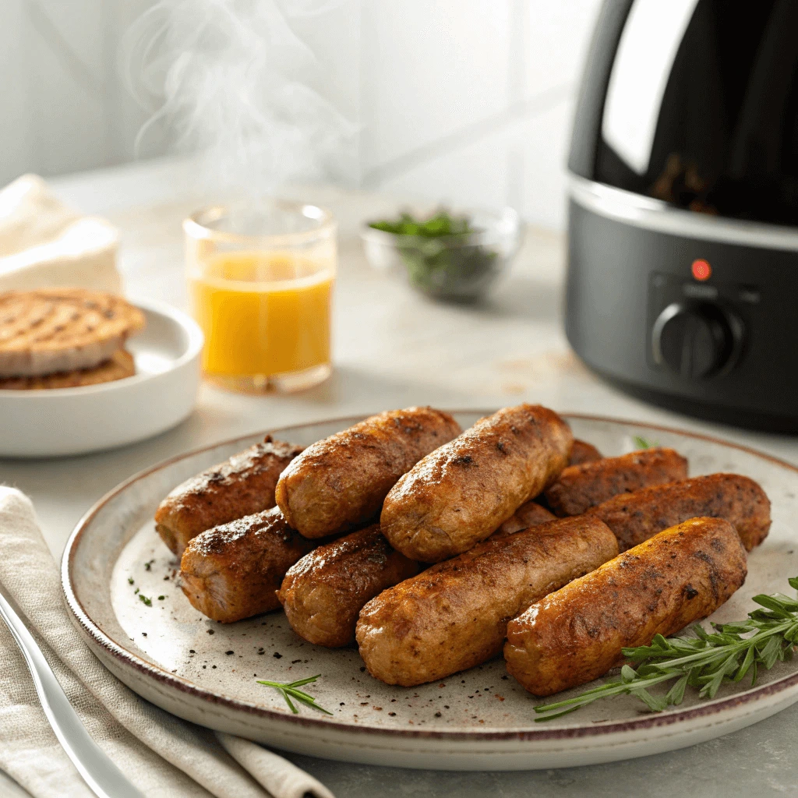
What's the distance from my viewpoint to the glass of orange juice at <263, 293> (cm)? 83
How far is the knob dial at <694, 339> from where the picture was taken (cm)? 77
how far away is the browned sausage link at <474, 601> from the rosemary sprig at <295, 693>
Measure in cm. 7
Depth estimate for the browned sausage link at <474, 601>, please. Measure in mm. 574
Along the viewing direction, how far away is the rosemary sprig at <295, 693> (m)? 0.56
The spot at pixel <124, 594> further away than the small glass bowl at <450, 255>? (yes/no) no
